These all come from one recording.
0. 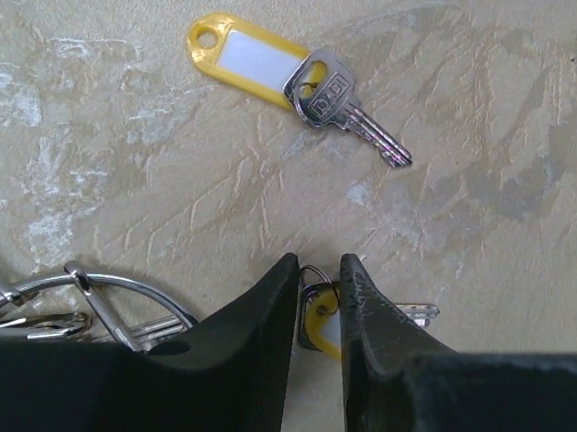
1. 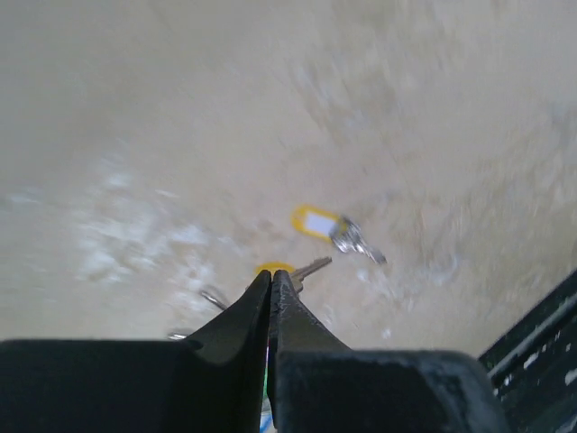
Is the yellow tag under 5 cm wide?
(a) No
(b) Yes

(b)

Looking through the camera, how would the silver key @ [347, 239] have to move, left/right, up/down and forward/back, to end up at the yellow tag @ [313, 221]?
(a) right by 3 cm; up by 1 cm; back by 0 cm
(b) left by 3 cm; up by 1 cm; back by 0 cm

(b)

